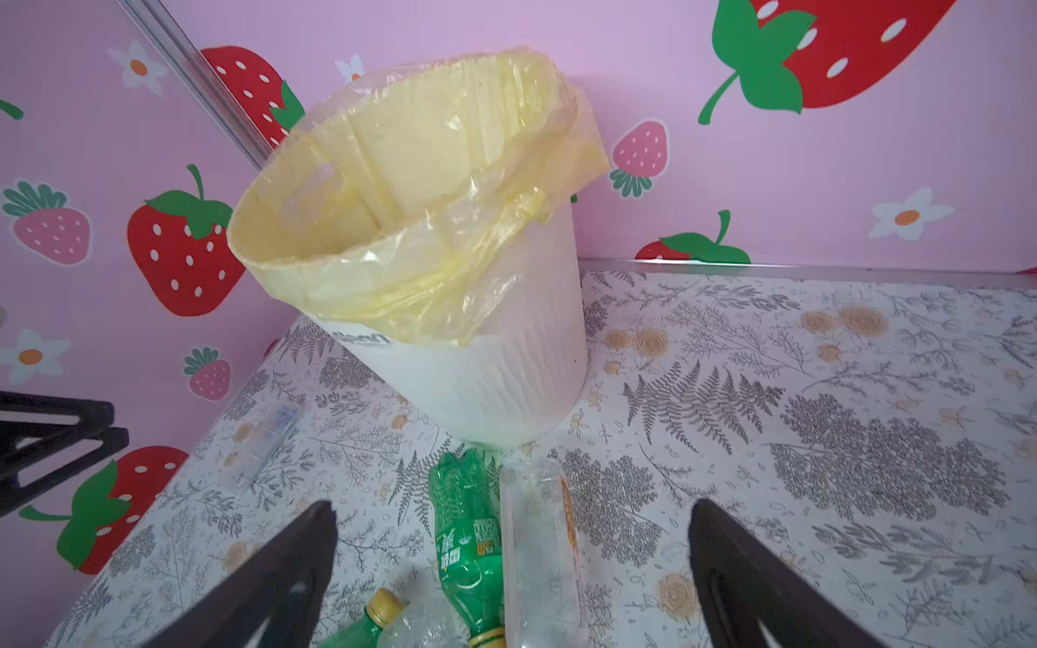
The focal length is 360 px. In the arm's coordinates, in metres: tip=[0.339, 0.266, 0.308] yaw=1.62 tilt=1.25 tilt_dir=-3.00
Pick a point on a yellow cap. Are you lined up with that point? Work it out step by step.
Yellow cap: pixel (383, 608)
Where the gripper would land if lowered straight down: (609, 636)
Error right in the picture: about -0.186 m
Error up in the picture: about 0.020 m
Picture right, in the arm's axes = (cos(yaw), sin(yaw)) = (cos(1.62), sin(1.62)) = (-0.049, 0.999)
Picture up, in the arm's axes = (-sin(yaw), cos(yaw)) = (-0.999, -0.049)
Move = error right * picture right + error up * picture up = -0.186 * (-0.049, 0.999) + 0.020 * (-0.999, -0.049) = (-0.011, -0.187) m
Goal = tip + move = (0.339, 0.266) + (-0.011, -0.187) = (0.328, 0.079) m
Length of the move = sqrt((-0.011)^2 + (-0.187)^2) = 0.187 m
Lined up (within 0.02 m)? 0.187 >= 0.02, so no
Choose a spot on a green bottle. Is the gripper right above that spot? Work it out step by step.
Green bottle: pixel (470, 559)
Where the gripper would land if lowered straight down: (609, 636)
Error right in the picture: about -0.102 m
Error up in the picture: about 0.046 m
Picture right, in the arm's axes = (cos(yaw), sin(yaw)) = (cos(1.62), sin(1.62)) = (-0.049, 0.999)
Picture up, in the arm's axes = (-sin(yaw), cos(yaw)) = (-0.999, -0.049)
Move = error right * picture right + error up * picture up = -0.102 * (-0.049, 0.999) + 0.046 * (-0.999, -0.049) = (-0.041, -0.104) m
Goal = tip + move = (0.339, 0.266) + (-0.041, -0.104) = (0.298, 0.162) m
Length of the move = sqrt((-0.041)^2 + (-0.104)^2) = 0.112 m
Lined up (within 0.02 m)? 0.112 >= 0.02, so no
